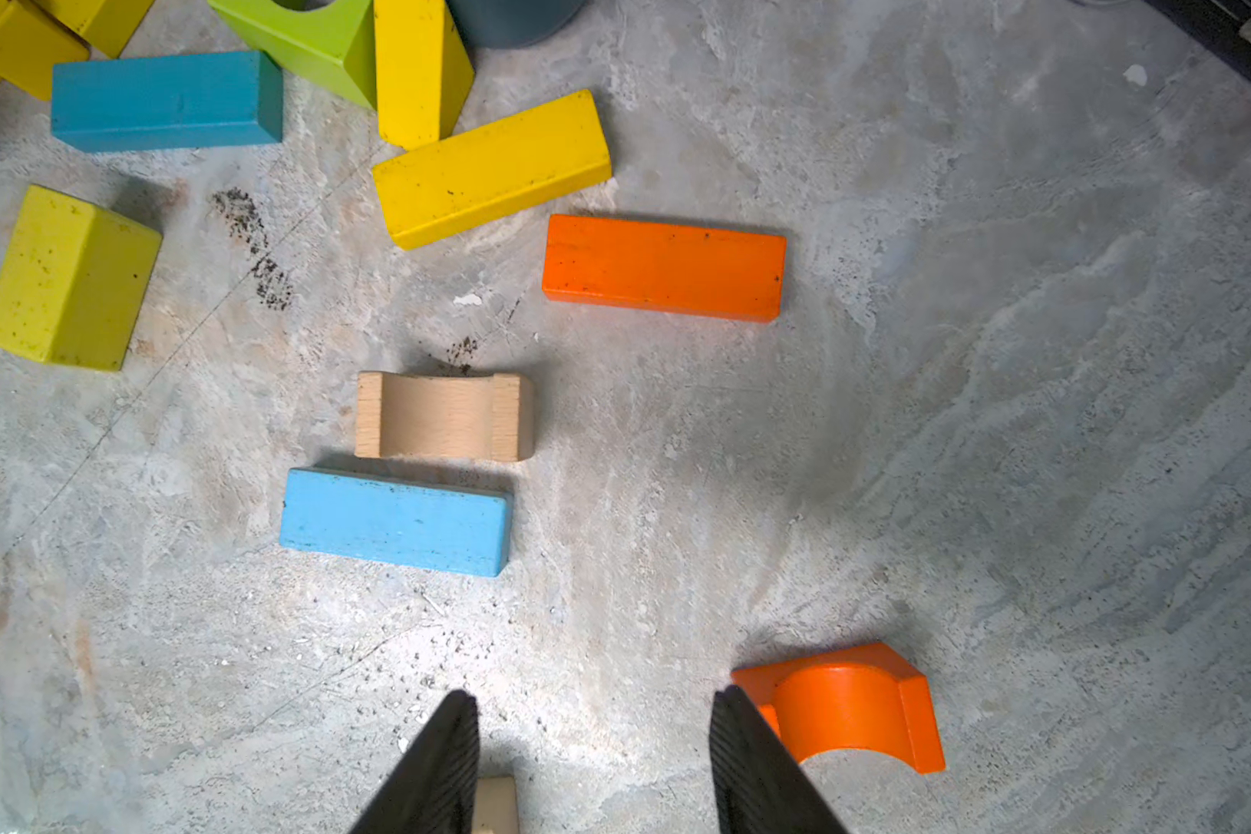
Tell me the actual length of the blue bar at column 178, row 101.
roughly 9.1cm

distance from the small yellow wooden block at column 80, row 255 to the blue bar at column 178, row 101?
roughly 6.9cm

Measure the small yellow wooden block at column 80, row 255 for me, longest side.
roughly 5.7cm

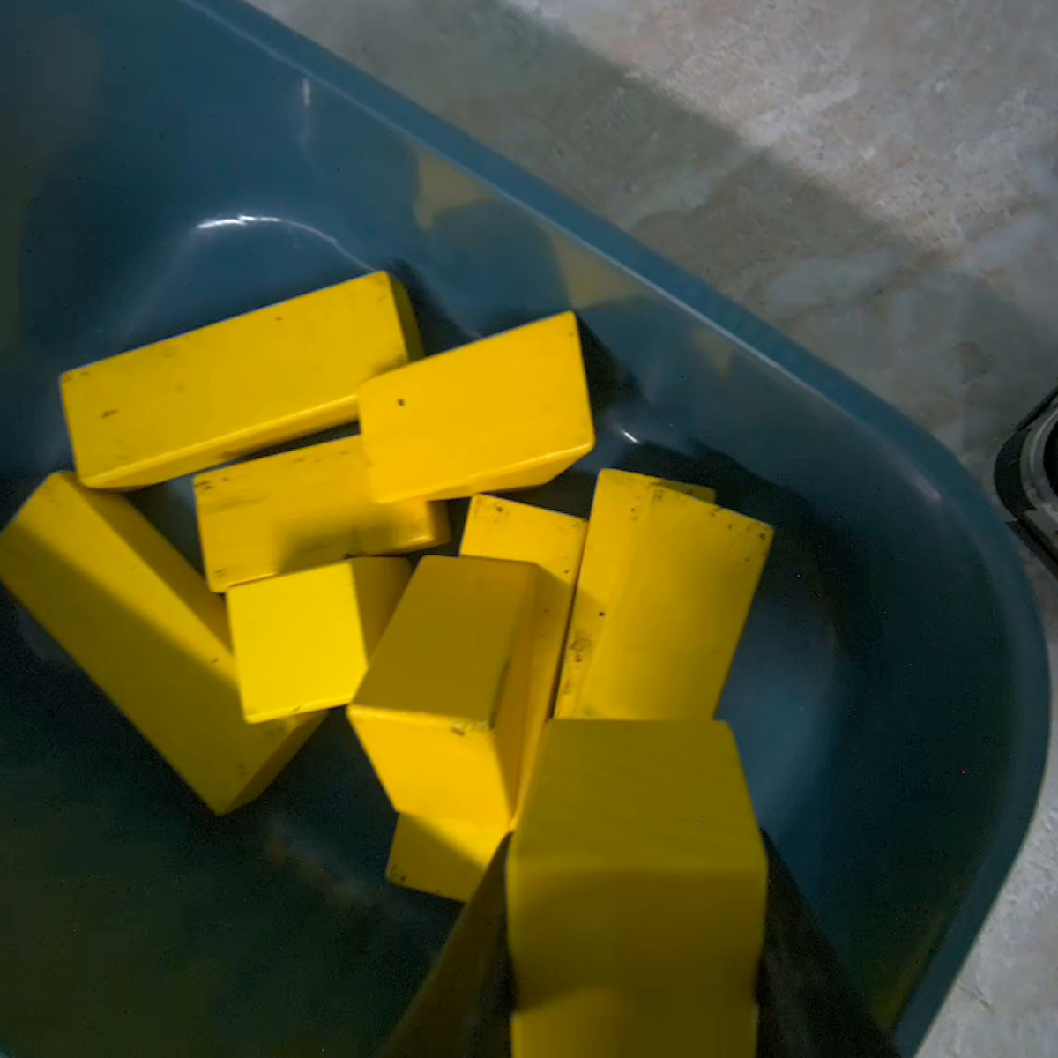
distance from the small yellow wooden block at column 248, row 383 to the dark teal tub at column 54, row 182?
roughly 6.2cm

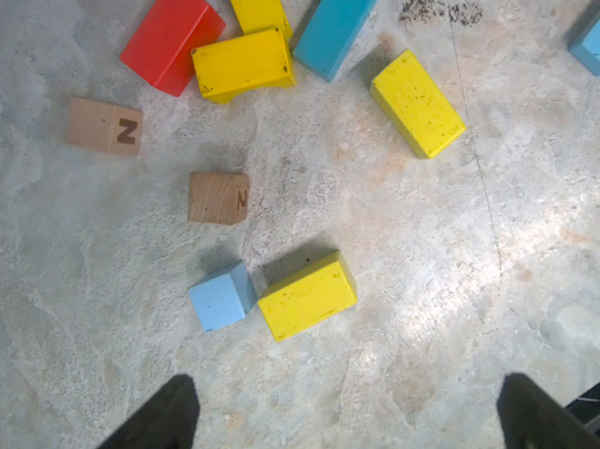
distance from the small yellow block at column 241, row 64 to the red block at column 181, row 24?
roughly 4.2cm

